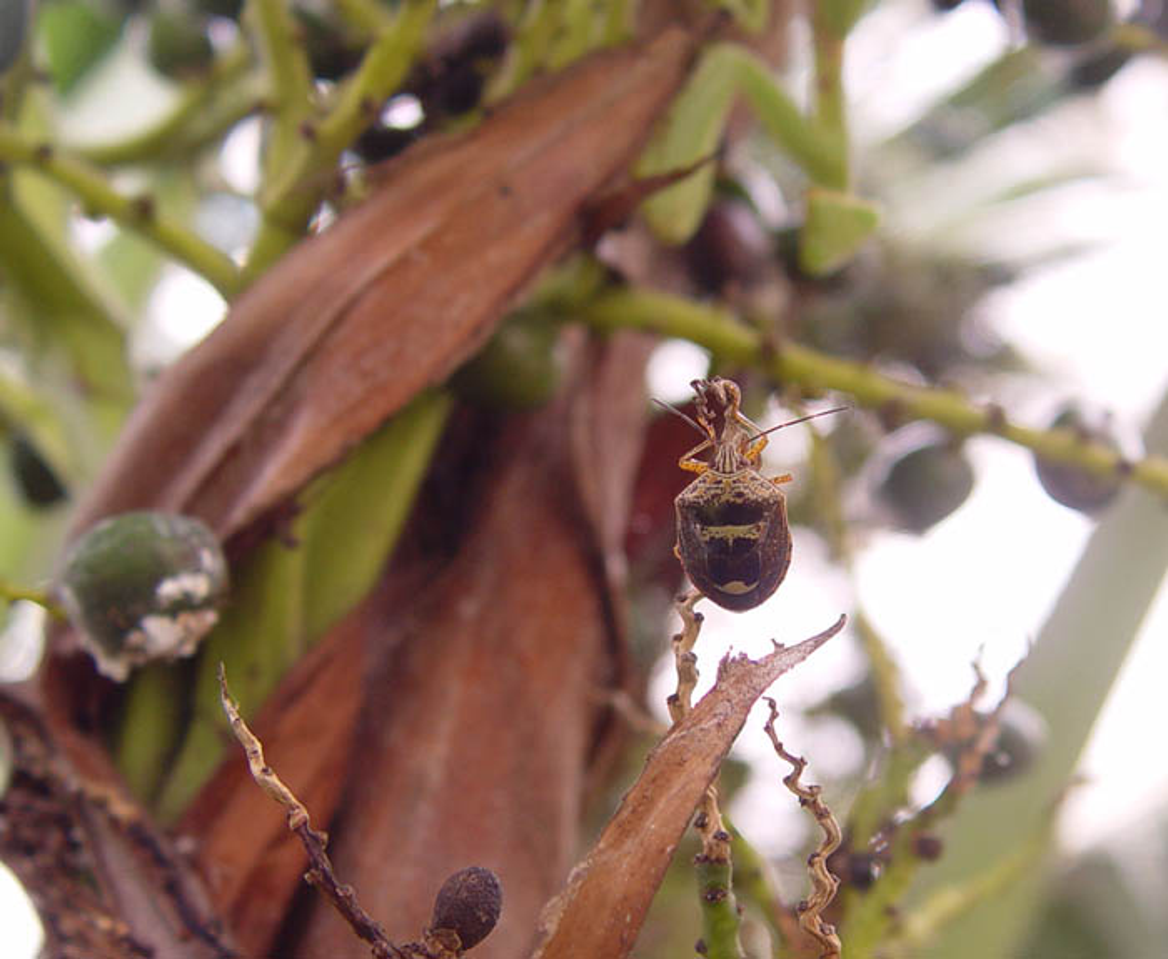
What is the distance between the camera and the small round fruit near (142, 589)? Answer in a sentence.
From where the picture was taken, the small round fruit near (142, 589) is about 167 millimeters away.
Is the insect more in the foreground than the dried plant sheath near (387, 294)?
yep
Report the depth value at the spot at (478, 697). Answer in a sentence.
The range from the camera to the spot at (478, 697) is 187 millimeters.
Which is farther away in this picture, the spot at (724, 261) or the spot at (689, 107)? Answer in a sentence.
Out of the spot at (724, 261) and the spot at (689, 107), the one further from the camera is the spot at (724, 261).
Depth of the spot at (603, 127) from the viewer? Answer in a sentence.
In camera coordinates, the spot at (603, 127) has a depth of 191 millimeters.
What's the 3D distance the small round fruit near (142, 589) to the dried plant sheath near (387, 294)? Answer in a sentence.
distance from the small round fruit near (142, 589) to the dried plant sheath near (387, 294) is roughly 35 millimeters
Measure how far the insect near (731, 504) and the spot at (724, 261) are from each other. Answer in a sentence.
The actual distance between the insect near (731, 504) and the spot at (724, 261) is close to 107 millimeters.
